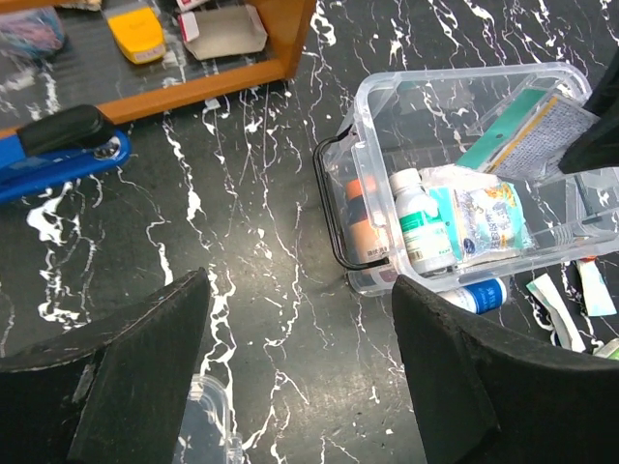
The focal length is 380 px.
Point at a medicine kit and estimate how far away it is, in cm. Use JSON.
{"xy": [420, 120], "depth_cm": 36.7}
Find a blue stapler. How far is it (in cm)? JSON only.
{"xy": [73, 144], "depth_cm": 29.8}
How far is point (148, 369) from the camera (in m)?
0.094
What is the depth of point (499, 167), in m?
0.288
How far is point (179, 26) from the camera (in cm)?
39.0
